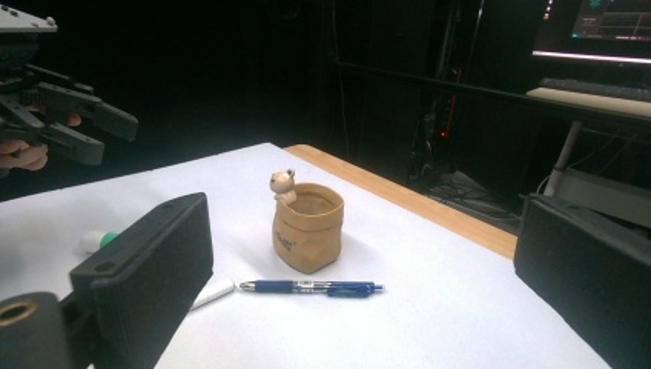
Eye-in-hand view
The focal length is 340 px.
The longest side of the tan pen pot @ (307, 220) is approximately 4.1 inches.
Along the camera's viewing axis, the tan pen pot @ (307, 220) is 13.4 inches out.
To fit around the tan pen pot @ (307, 220), the fingers should spread 2.9 inches.
Seen from the camera, the blue pen @ (338, 288) lies at a depth of 13.6 inches.
